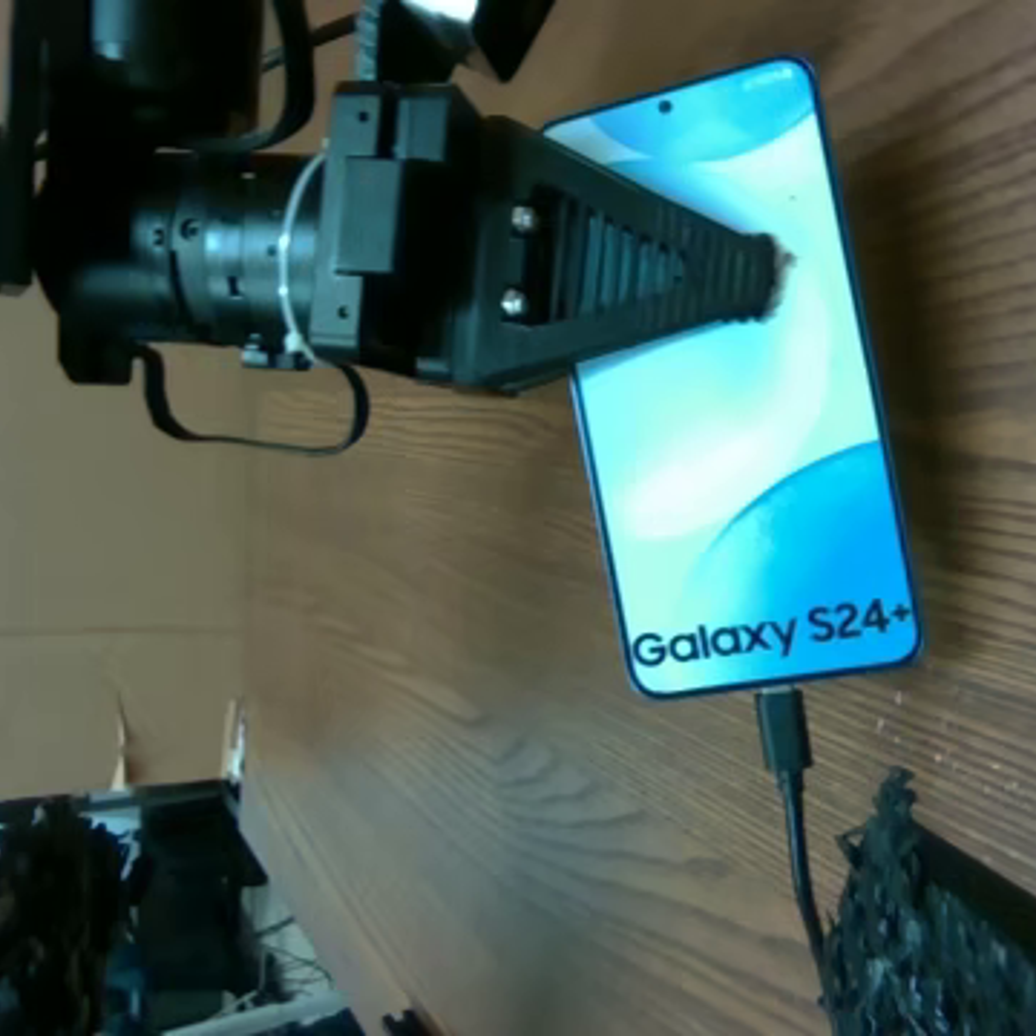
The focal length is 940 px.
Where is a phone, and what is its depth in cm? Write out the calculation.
Pixel: (732, 415)
Edges: (580, 411), (871, 355)
Apparent span = √((871 − 580)² + (411 − 355)²) = 296 px
Actual span ≈ 7.3 cm
Depth = focal length × actual span / apparent span = 940 × 7.3 / 296 = 23.2 cm
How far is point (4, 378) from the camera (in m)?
0.77
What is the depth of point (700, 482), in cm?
24.0
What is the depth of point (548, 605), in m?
0.44
